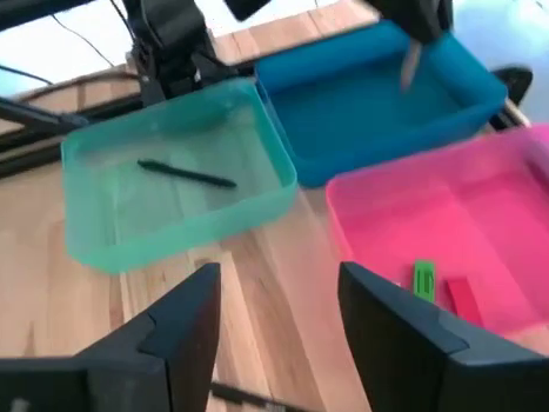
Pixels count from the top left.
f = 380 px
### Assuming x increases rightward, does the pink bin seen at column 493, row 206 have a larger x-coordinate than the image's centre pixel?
yes

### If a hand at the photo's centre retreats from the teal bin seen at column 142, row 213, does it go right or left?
right

